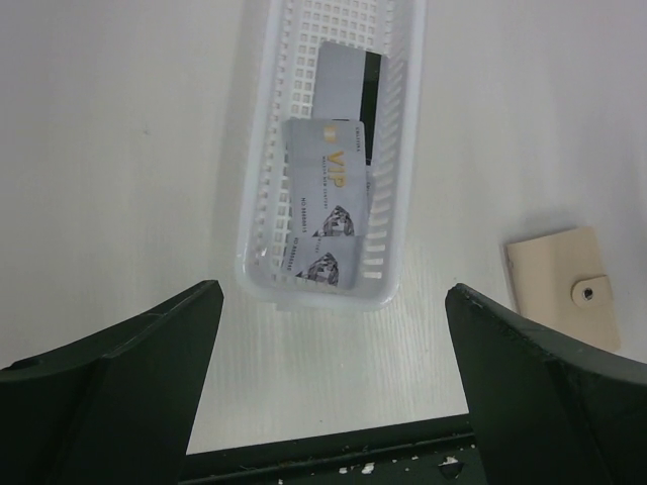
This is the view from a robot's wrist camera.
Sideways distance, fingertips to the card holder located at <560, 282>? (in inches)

About 7.2in right, I think.

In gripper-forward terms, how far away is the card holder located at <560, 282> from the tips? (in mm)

It's 97mm.

